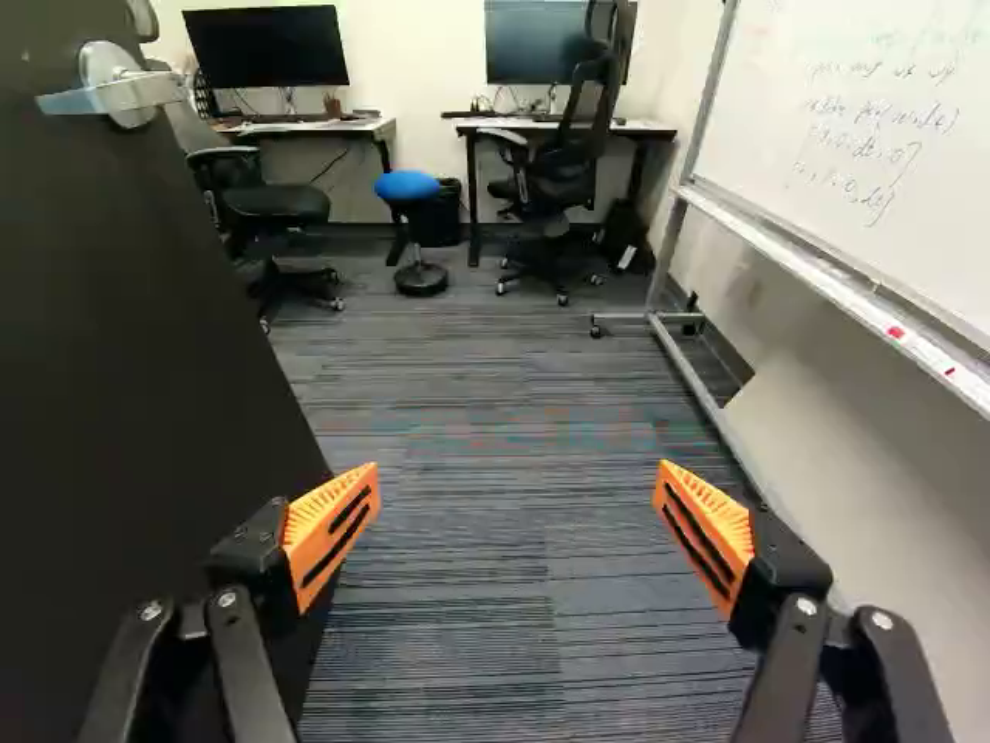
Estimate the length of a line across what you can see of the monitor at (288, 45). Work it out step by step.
Physical span ≈ 79.4 cm
Endpoints: (193, 48), (340, 44)
Apparent span = √((340 − 193)² + (48 − 44)²) = 147 px
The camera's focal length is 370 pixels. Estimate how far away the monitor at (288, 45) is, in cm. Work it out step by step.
Distance from the camera = focal length × physical span ÷ apparent span = 370 × 79.4 ÷ 147 = 199.9 cm
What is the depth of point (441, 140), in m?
2.423
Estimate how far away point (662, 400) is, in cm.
147.7
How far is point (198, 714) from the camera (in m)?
0.484
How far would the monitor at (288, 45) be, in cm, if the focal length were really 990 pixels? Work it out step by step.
Distance from the camera = focal length × physical span ÷ apparent span = 990 × 79.4 ÷ 147 = 534.7 cm
